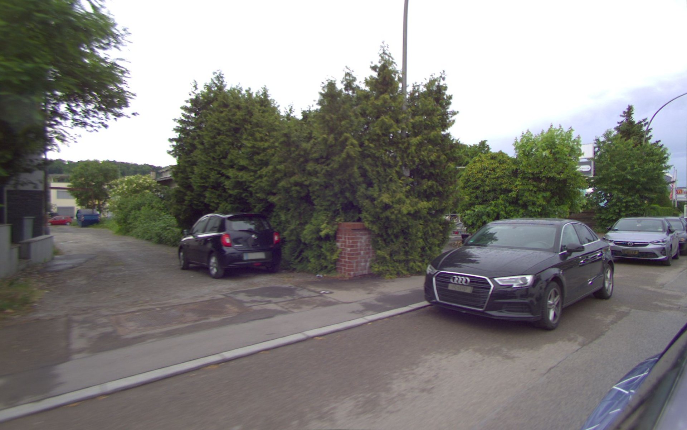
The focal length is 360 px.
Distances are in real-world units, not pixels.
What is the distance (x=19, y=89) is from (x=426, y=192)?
7650mm

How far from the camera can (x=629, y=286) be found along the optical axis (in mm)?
7149

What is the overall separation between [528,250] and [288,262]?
6.09 meters

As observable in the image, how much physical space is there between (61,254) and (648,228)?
2275 centimetres

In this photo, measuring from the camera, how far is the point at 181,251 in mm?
10084

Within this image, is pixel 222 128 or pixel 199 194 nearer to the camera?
pixel 222 128

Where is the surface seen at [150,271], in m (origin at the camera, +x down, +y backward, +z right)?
(1.57, -9.53, -5.07)

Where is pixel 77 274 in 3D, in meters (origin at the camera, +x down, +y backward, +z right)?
(1.58, -9.20, -6.77)

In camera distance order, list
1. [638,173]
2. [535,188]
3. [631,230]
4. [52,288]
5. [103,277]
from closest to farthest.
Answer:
[52,288], [103,277], [631,230], [535,188], [638,173]

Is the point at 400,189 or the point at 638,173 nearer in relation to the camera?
the point at 400,189

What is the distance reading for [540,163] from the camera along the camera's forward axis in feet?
45.6

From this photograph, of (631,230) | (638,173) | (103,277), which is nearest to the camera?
(103,277)

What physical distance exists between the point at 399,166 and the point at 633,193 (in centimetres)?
2657

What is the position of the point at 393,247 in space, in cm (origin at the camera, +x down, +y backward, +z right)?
(79, -798, 123)

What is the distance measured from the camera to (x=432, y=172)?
8.69 metres

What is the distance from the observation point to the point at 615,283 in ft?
24.7

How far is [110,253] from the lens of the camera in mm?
15513

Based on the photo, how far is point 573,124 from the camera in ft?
46.7

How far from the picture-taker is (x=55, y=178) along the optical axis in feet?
244

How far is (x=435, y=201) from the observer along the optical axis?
27.8ft

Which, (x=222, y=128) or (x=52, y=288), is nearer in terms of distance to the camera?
(x=52, y=288)

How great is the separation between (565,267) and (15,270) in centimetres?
1291

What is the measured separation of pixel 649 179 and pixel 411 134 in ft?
81.6
